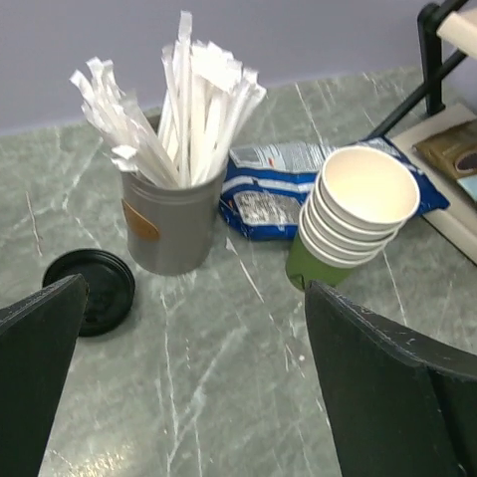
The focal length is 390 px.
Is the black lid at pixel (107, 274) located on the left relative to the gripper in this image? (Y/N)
Y
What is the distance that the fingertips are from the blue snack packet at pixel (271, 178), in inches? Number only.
15.7
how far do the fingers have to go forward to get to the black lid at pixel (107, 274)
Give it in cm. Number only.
16.2
